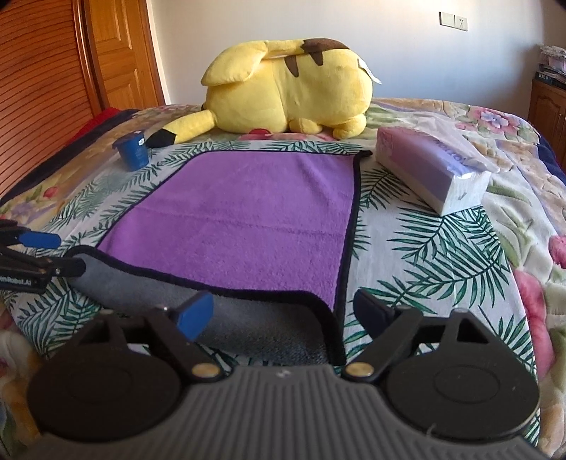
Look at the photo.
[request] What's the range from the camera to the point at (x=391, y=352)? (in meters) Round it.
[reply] About 0.06 meters from the camera.
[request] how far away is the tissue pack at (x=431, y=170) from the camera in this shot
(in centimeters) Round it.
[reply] 25 centimeters or so.
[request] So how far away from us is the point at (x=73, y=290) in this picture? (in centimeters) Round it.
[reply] It's 21 centimeters away.
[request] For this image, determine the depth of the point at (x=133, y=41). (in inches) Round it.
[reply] 45 inches.
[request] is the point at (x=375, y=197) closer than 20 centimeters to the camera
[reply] No.
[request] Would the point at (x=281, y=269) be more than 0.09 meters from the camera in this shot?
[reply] Yes.
